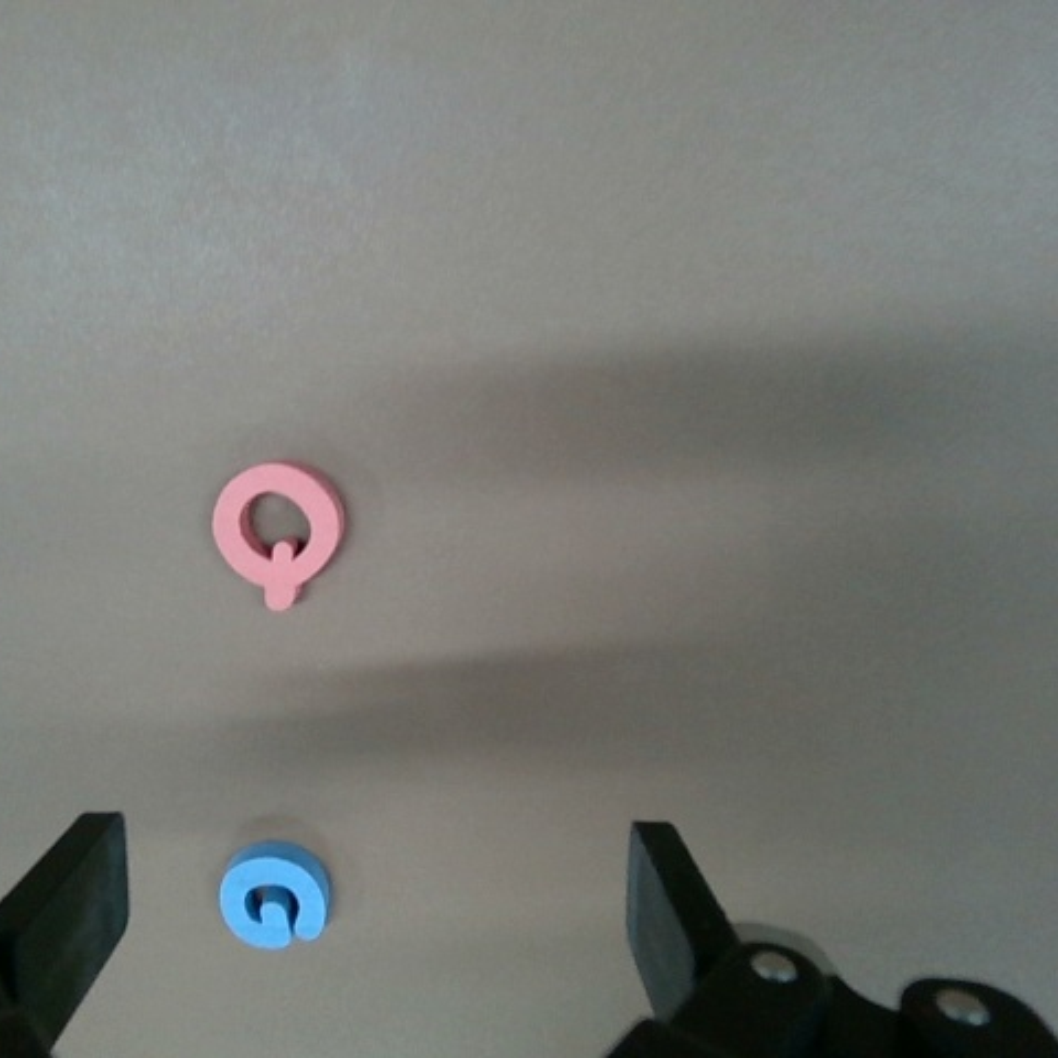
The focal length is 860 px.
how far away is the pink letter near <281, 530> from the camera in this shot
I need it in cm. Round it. About 23 centimeters
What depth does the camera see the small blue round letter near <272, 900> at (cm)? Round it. About 25 centimeters
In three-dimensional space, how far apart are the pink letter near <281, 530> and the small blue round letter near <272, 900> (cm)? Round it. About 11 centimeters
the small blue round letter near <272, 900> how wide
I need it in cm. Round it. About 3 centimeters
